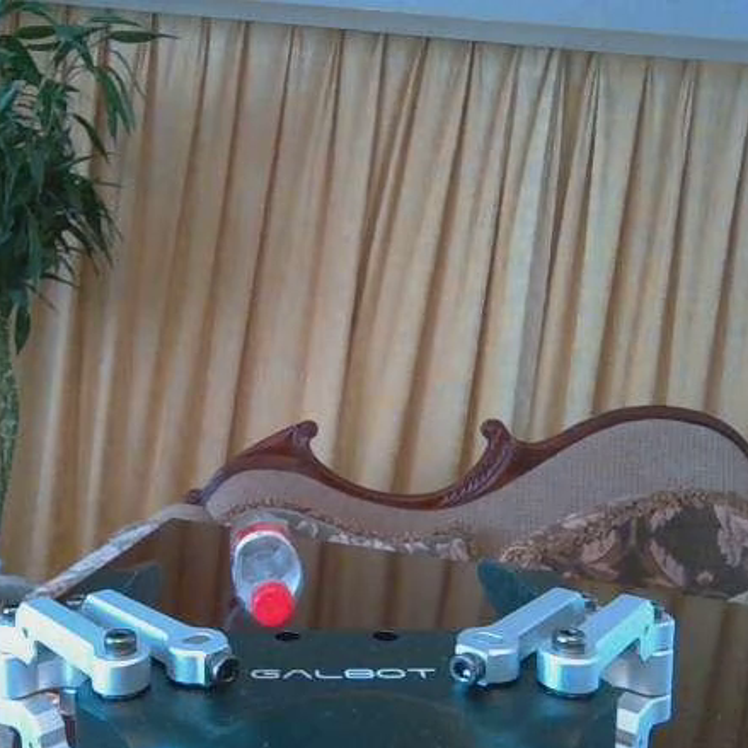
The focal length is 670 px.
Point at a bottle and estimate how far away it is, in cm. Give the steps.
Position in the image: (275, 563)
Opposite edges: (232, 571), (300, 568)
Size in the image = √((300 − 232)² + (571 − 568)²) = 68 px
Physical size ≈ 6.2 cm
Depth = focal length × physical size / size in the image = 670 × 6.2 / 68 = 61.1 cm
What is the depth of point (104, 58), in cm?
256.7
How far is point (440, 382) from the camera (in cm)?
252.3
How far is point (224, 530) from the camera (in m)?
0.88
